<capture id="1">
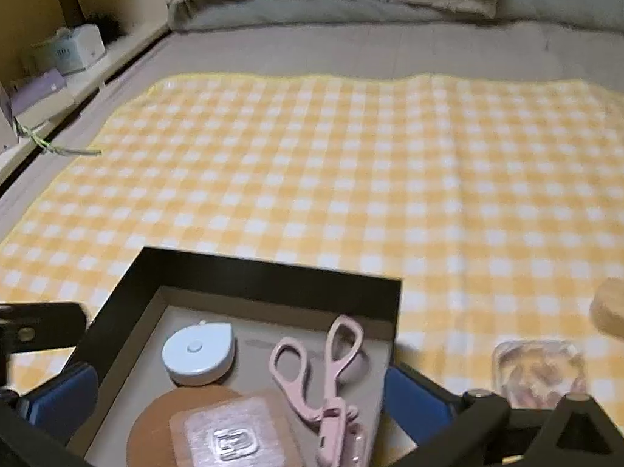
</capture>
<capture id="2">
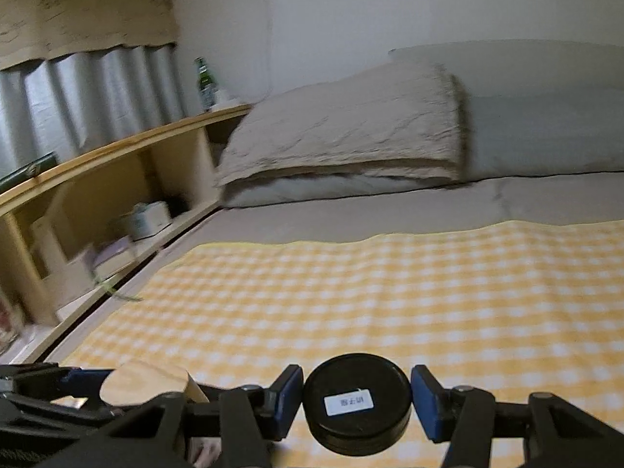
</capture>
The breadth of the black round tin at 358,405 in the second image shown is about 4 cm.
